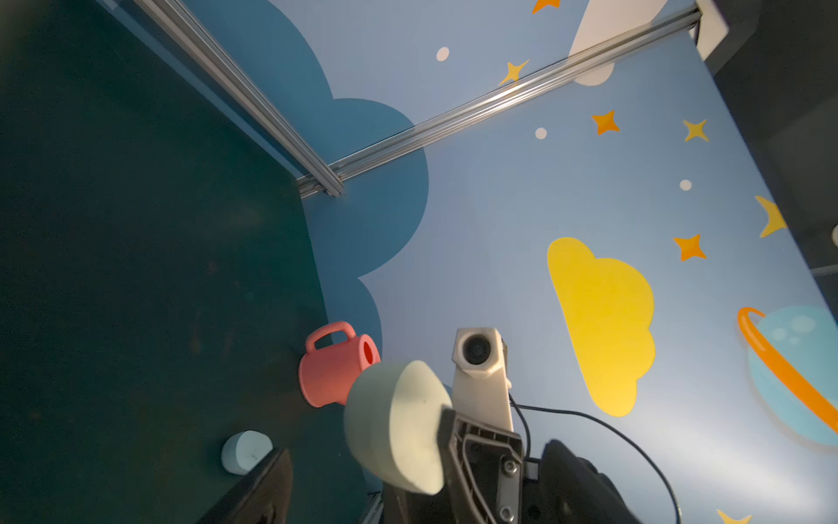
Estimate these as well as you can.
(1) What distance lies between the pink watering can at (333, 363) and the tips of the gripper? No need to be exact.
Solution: 15 in
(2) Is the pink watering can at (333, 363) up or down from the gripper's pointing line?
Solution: down
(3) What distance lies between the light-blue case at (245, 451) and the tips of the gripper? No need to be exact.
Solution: 12 in
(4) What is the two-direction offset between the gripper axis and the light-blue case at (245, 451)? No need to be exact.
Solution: 7 in left, then 8 in down
